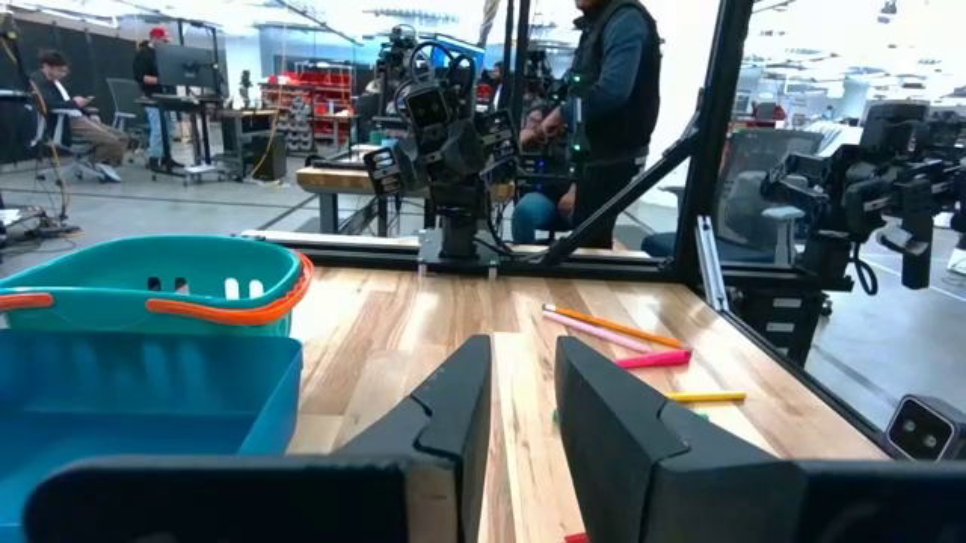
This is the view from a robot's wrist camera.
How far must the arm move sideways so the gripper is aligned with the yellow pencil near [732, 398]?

228 mm right to line up with the yellow pencil near [732, 398].

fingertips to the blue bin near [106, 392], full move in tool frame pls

Roughly 310 mm left, 162 mm down and 229 mm forward.

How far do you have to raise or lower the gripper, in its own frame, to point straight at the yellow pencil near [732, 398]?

Jog 218 mm down.

